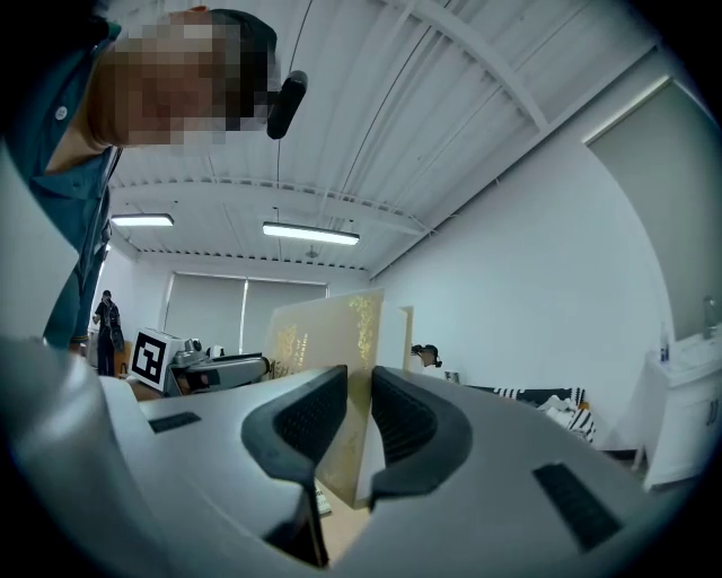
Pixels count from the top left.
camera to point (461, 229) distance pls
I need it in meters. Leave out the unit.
1.88
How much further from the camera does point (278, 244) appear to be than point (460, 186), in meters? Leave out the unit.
1.01
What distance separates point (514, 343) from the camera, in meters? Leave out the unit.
1.22
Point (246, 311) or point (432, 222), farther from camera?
point (246, 311)
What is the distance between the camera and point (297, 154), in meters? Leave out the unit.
1.27
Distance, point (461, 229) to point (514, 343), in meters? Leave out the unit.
1.40
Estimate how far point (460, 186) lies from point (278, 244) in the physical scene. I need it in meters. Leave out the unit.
2.79
